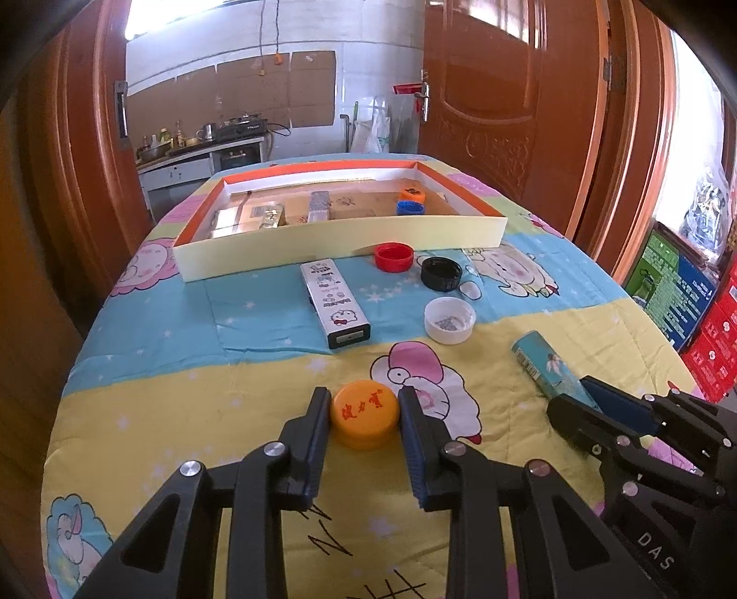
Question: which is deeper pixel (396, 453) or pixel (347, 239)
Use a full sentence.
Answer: Of pixel (396, 453) and pixel (347, 239), the more distant from the viewpoint is pixel (347, 239).

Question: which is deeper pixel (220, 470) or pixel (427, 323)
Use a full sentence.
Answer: Of pixel (220, 470) and pixel (427, 323), the more distant from the viewpoint is pixel (427, 323).

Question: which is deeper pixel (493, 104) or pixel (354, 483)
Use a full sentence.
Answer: Of pixel (493, 104) and pixel (354, 483), the more distant from the viewpoint is pixel (493, 104).

